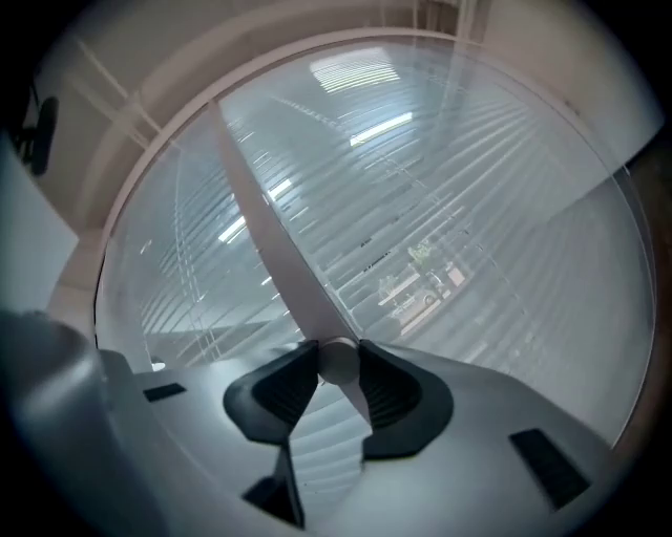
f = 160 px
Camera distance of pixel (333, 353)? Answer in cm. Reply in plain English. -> The depth is 10.9 cm.
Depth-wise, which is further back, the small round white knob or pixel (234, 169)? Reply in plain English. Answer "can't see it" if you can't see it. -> Pixel (234, 169), it's more distant.
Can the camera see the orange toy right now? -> no
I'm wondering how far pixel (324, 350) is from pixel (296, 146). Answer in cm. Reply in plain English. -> roughly 26.9 cm
